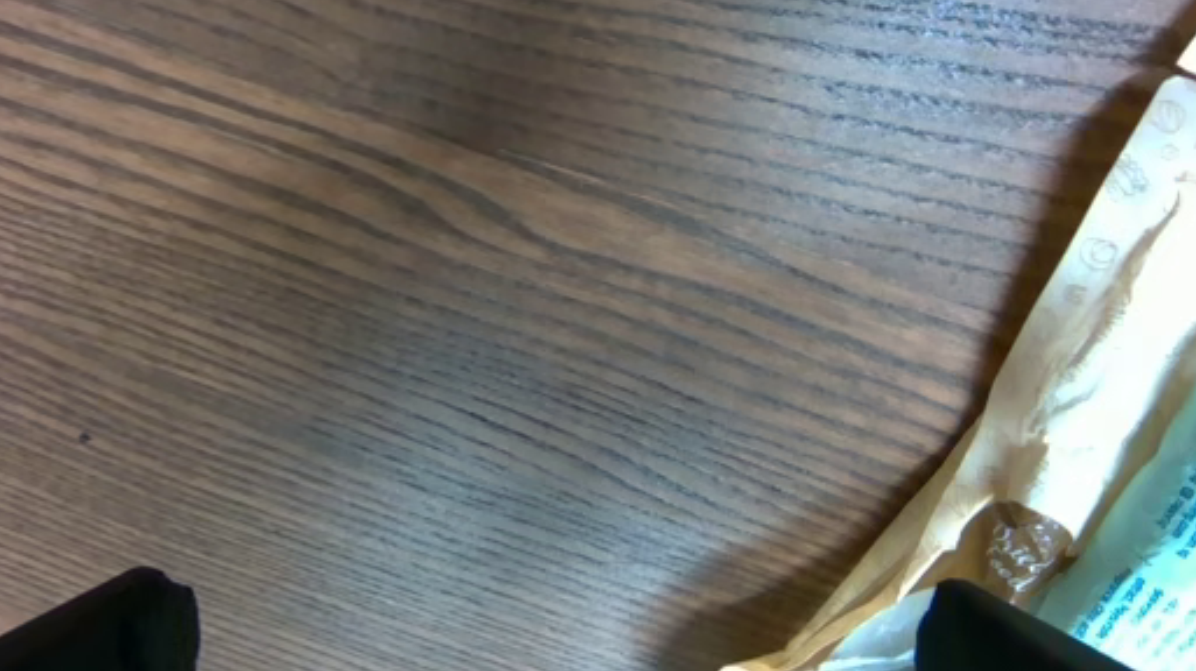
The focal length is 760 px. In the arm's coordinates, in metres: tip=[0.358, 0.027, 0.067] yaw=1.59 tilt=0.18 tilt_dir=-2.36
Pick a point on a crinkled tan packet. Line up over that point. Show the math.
Crinkled tan packet: at (1176, 266)
Spot straight below the gripper: (588, 394)
Offset right in the picture ≈ 0.108 m
Offset up in the picture ≈ 0.034 m
Picture right, in the arm's axes = (cos(yaw), sin(yaw)) = (cos(1.59), sin(1.59)) = (-0.019, 1.000)
Picture up, in the arm's axes = (-sin(yaw), cos(yaw)) = (-1.000, -0.019)
Move = offset right × picture right + offset up × picture up = 0.108 × (-0.019, 1.000) + 0.034 × (-1.000, -0.019) = (-0.036, 0.107) m
Target = tip + move = (0.358, 0.027) + (-0.036, 0.107) = (0.322, 0.134) m
Length of the move = √((-0.036)² + 0.107²) = 0.113 m
Lined up before the move (within 0.02 m)? 0.113 ≥ 0.02, so no
